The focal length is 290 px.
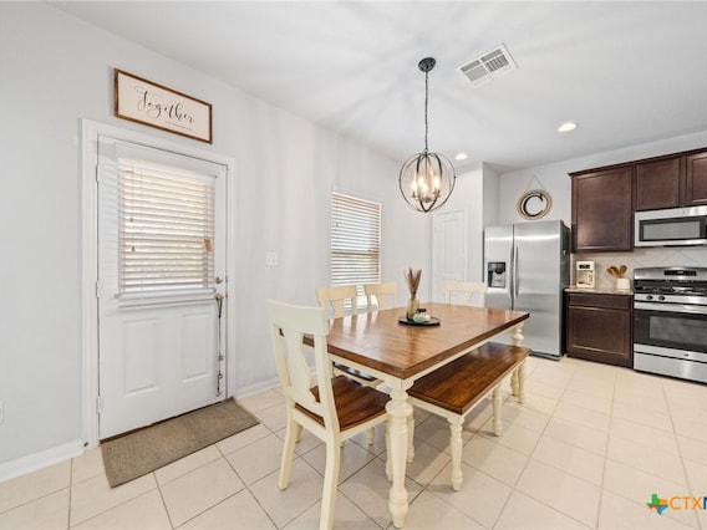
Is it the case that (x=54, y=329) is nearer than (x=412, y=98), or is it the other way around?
(x=54, y=329)

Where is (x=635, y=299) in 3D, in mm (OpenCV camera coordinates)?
(3158, 385, 3239)

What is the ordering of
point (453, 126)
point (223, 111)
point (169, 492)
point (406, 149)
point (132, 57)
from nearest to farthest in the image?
point (169, 492) → point (132, 57) → point (223, 111) → point (453, 126) → point (406, 149)

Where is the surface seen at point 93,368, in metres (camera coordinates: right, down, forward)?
(-1.71, 0.68, 1.92)

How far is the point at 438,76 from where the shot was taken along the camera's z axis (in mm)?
2349

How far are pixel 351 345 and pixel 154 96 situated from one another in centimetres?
230

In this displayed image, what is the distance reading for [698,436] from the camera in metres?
2.03

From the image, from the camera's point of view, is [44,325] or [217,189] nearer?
[44,325]

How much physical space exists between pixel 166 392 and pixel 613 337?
4.62 m

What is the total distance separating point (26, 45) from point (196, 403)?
8.48 ft

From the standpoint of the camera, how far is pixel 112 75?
1.99 metres

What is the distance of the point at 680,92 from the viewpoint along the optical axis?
252 centimetres

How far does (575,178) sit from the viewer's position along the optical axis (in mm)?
3850

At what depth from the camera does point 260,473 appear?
1.69 meters

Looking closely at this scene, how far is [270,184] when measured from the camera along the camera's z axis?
2.82 meters

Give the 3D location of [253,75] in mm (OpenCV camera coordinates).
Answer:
(-826, -1564, 2401)

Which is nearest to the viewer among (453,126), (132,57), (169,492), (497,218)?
(169,492)

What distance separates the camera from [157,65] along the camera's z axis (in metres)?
2.18

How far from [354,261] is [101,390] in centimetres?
259

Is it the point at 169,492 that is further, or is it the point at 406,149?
the point at 406,149

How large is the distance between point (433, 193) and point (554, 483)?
6.25 ft

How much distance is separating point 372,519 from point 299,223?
2.43 m

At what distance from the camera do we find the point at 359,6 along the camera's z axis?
5.66ft
